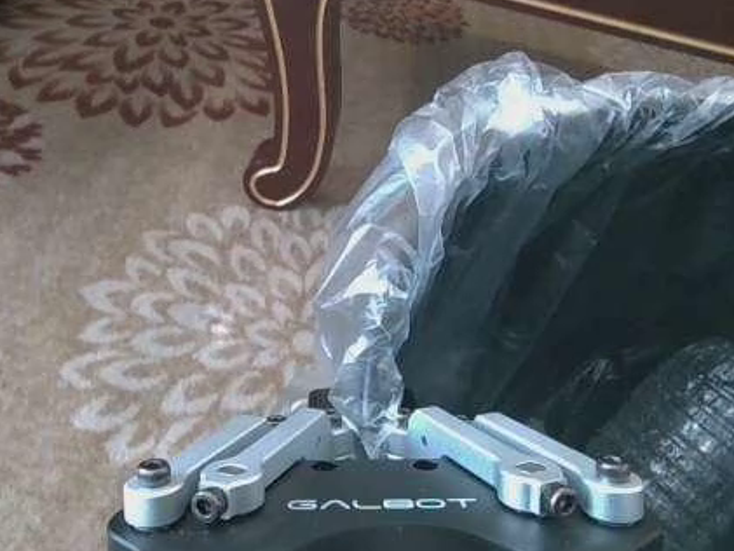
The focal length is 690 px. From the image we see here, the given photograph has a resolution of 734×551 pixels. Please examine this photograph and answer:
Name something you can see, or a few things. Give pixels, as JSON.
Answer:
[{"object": "trash bin", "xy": [670, 269]}, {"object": "crinkly clear bag liner", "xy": [461, 164]}]

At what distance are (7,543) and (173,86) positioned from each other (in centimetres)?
65.9

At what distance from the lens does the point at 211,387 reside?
63.1cm

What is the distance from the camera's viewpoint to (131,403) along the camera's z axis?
0.60 meters

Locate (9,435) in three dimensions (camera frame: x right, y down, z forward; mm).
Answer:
(-295, 132, 554)

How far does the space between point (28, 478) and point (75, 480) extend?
36 millimetres

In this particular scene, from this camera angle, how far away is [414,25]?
4.166 feet

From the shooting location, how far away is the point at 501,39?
1.30 meters

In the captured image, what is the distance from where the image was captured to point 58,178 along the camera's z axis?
0.78 metres

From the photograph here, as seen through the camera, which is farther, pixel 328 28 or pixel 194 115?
pixel 194 115

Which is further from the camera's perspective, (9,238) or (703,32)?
(9,238)

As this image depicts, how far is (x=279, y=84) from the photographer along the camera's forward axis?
709mm

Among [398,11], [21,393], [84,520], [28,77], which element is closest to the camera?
[84,520]

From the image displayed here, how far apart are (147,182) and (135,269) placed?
146mm

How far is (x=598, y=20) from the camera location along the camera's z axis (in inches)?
24.33

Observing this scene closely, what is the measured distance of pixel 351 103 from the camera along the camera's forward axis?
1024mm

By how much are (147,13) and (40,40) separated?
0.632 feet

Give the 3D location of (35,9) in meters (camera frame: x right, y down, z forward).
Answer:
(-0.521, -0.419, 1.030)
